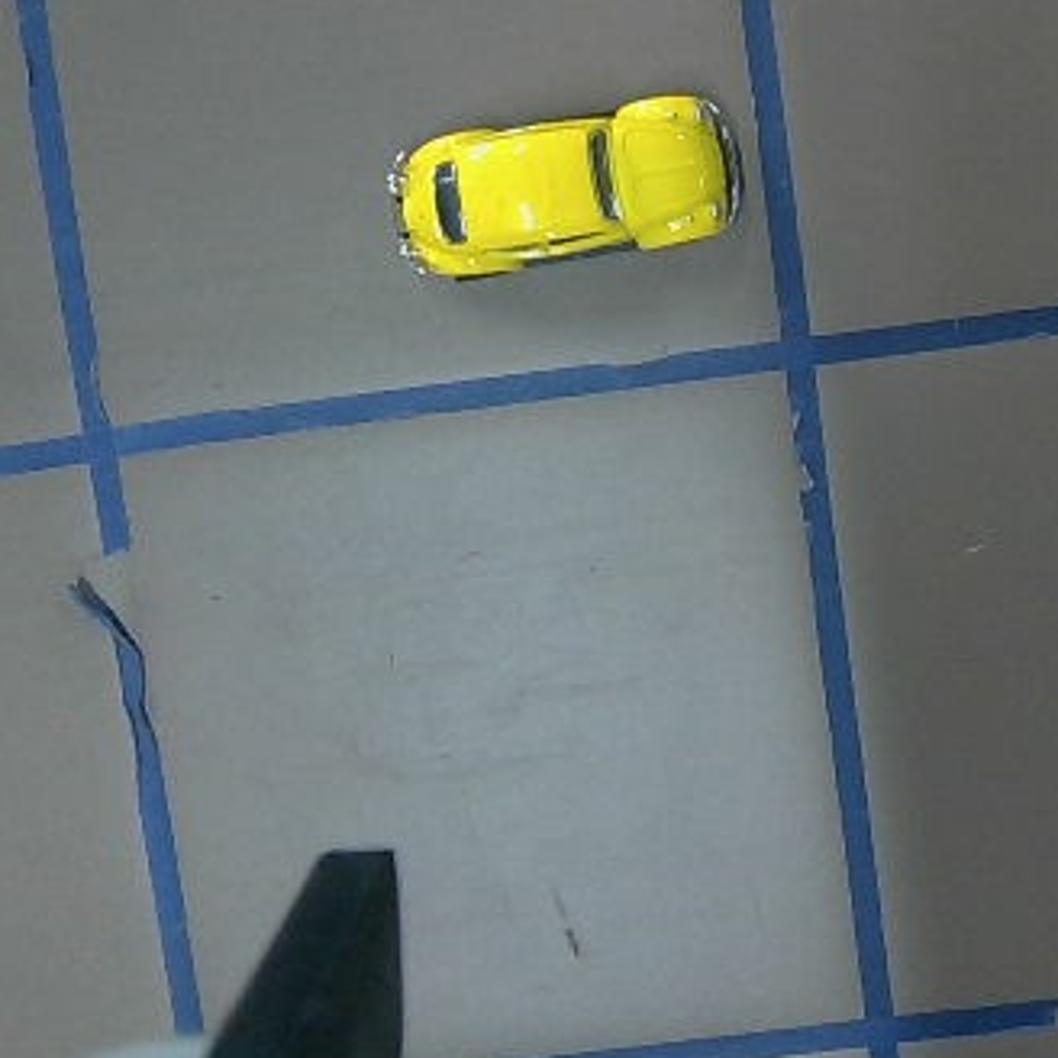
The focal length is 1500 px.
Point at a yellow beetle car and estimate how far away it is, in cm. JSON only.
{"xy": [495, 201], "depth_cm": 46.5}
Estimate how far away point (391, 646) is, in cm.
51.4
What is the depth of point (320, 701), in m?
0.515
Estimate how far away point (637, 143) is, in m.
0.473
